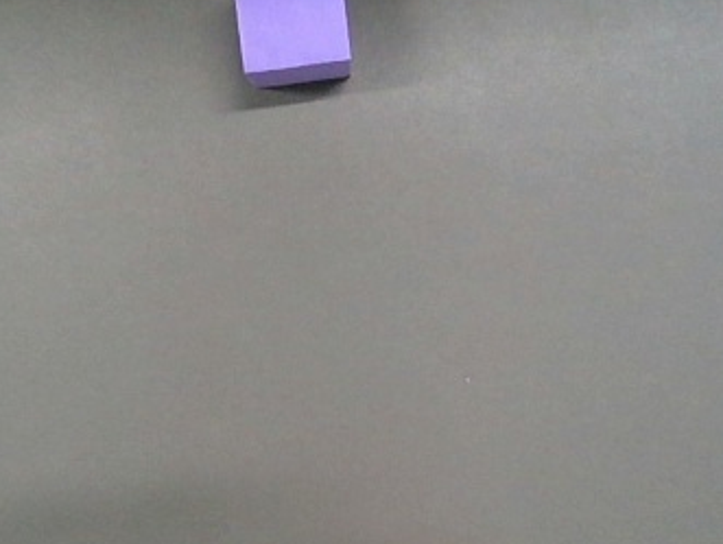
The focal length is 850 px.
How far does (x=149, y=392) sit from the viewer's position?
0.557 meters

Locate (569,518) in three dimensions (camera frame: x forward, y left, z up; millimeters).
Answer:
(566, -139, -166)

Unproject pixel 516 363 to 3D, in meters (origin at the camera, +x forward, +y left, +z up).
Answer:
(0.558, -0.101, -0.061)

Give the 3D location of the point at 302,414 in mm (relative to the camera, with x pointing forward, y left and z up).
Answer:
(559, 40, -95)

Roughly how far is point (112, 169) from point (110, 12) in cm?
9.9

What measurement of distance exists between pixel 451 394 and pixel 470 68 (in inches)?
8.24

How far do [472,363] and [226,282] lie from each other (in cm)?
17.0

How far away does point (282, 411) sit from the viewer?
558 millimetres

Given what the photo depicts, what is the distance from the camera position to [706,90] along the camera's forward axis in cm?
54.6

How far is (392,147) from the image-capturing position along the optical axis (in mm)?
547

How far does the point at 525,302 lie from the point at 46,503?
1.150 ft

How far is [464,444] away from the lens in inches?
22.09

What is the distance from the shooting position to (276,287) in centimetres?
55.2

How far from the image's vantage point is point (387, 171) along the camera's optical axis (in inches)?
21.57

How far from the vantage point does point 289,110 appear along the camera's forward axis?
54.5 centimetres

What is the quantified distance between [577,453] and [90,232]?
1.158ft

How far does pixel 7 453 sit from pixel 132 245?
168 millimetres

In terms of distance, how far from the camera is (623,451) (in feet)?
1.845
